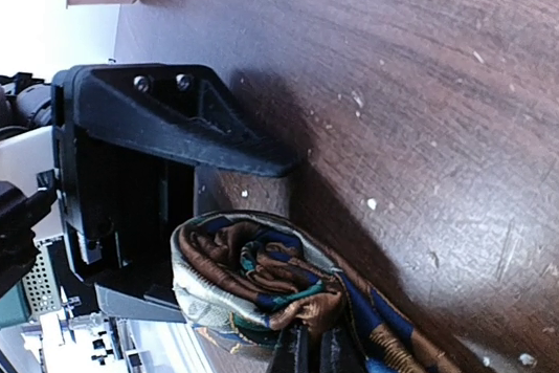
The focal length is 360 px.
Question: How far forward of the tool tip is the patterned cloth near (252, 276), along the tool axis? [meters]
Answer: 0.007 meters

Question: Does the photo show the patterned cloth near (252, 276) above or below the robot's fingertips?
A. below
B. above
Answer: B.

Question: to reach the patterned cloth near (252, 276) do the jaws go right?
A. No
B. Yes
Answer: A.

